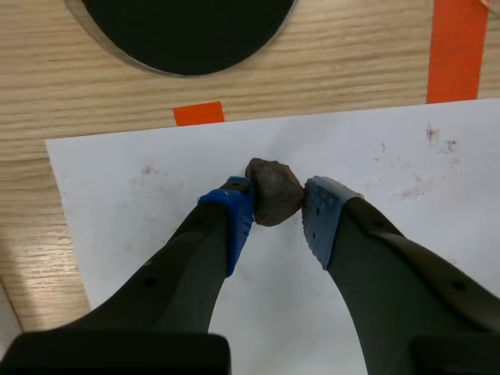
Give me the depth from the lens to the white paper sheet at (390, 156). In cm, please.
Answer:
About 13.0 cm
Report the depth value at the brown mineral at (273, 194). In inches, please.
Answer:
About 5.2 in
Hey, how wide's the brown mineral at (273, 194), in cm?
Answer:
About 2.1 cm
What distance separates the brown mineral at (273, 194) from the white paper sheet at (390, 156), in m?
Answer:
About 0.052 m
